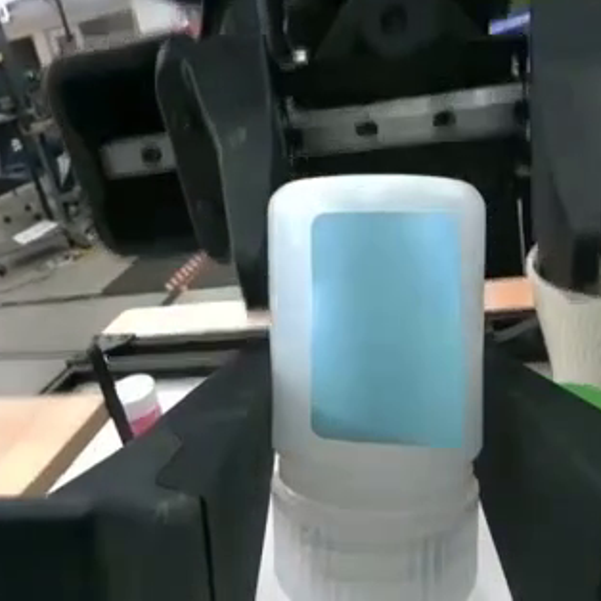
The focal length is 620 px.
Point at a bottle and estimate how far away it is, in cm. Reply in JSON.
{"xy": [378, 326], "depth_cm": 8.5}
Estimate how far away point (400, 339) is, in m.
0.085
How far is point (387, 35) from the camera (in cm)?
16.0
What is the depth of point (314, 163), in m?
0.165
